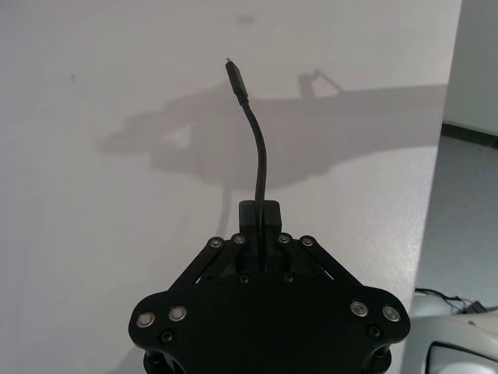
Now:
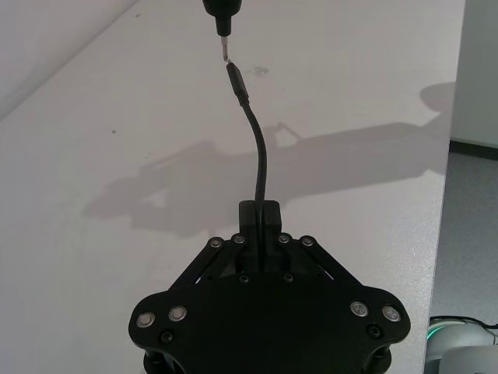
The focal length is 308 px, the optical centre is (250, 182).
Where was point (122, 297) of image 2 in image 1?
[60, 250]
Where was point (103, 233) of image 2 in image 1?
[42, 177]
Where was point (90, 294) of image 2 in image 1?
[22, 246]
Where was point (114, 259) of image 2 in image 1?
[54, 207]
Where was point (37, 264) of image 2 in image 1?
out of view
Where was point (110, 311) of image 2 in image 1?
[45, 265]
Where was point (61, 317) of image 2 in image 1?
out of view
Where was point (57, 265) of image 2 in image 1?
out of view
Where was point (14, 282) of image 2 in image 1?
out of view
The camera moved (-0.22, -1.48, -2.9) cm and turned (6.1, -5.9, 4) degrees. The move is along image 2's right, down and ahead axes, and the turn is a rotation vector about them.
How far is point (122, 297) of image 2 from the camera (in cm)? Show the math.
Same point in image 1: (60, 250)
Lens distortion: small
Corrected for the turn = (60, 250) rotated by (-6.1, 5.9, -4) degrees = (102, 292)
Shift in x = 102 - 122 = -20 px
Pixels from centre = 102 - 250 = -148 px
Depth = (focal length * move right - pixels from centre * move ahead) / shift = (308 * (-0.22) - (-148) * (-2.9)) / (-20) = (-67.76 - 429.2) / (-20) = -496.96 / (-20) = 24.8 cm
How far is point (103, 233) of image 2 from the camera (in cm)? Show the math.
Same point in image 1: (42, 177)
Lens distortion: small
Corrected for the turn = (42, 177) rotated by (-6.1, 5.9, -4) degrees = (85, 222)
Shift in x = 85 - 103 = -18 px
Pixels from centre = 85 - 250 = -165 px
Depth = (focal length * move right - pixels from centre * move ahead) / shift = (308 * (-0.22) - (-165) * (-2.9)) / (-18) = (-67.76 - 478.5) / (-18) = -546.26 / (-18) = 30.3 cm
